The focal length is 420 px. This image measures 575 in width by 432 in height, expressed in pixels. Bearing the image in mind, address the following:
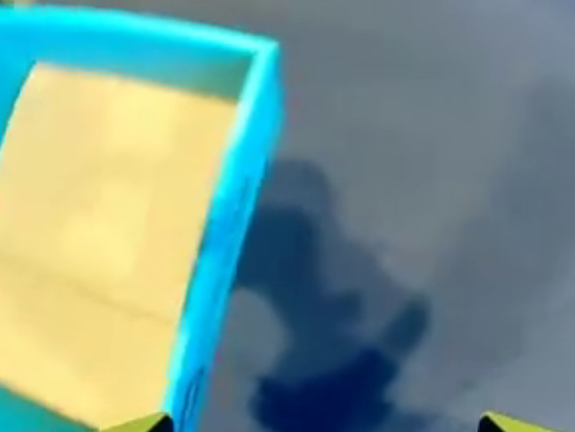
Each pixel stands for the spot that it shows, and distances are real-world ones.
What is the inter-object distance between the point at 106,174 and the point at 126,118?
0.186 ft

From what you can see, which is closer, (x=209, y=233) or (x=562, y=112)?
(x=209, y=233)

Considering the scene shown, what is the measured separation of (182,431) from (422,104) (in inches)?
14.37

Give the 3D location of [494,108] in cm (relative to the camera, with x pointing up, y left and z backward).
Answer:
(11.5, -20.8, -38.5)

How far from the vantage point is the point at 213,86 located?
0.344 meters

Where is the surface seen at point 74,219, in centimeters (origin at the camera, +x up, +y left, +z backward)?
(0.1, 21.2, -38.1)

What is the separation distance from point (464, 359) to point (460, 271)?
0.090 meters

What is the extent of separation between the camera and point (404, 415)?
37.5 centimetres

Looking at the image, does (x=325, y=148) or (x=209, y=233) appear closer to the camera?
(x=209, y=233)

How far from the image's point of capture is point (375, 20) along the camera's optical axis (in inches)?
15.34

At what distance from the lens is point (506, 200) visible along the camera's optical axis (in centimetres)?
38.1

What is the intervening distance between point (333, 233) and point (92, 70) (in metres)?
0.294

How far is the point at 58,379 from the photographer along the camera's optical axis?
374 mm

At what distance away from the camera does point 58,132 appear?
38.3cm

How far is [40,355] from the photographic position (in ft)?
1.232

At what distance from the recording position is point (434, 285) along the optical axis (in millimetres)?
379

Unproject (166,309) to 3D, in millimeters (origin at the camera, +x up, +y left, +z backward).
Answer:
(-85, 115, -376)

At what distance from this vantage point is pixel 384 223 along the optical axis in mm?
382

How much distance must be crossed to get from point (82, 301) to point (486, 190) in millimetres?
415

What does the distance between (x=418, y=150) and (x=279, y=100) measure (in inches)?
5.57
